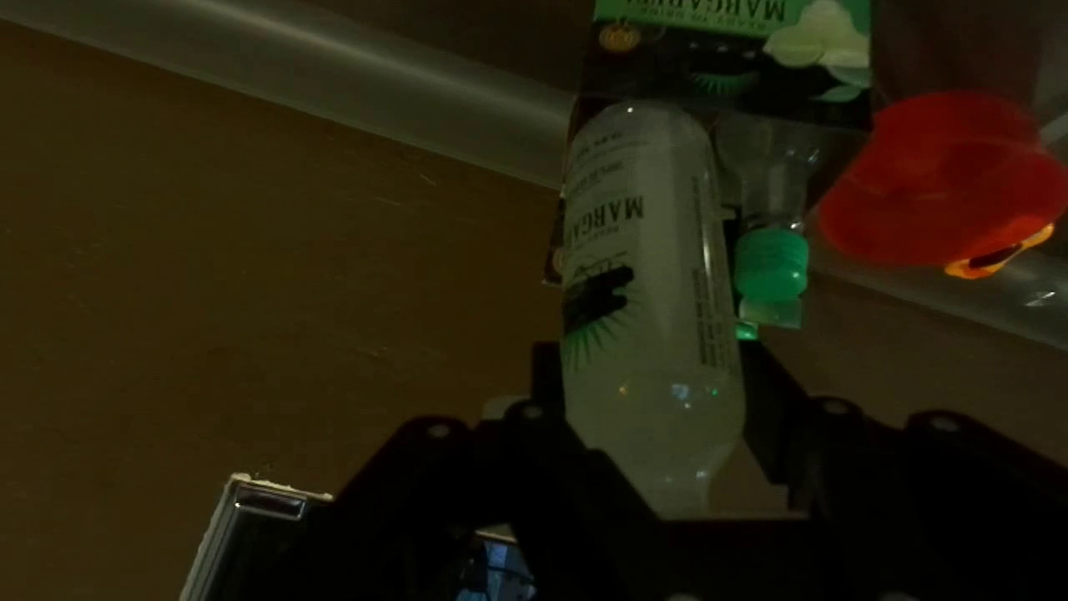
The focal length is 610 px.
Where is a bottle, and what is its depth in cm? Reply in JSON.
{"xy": [654, 393], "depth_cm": 14.7}
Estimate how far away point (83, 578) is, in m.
0.38
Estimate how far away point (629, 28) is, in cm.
24.4
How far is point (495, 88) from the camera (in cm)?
41.2
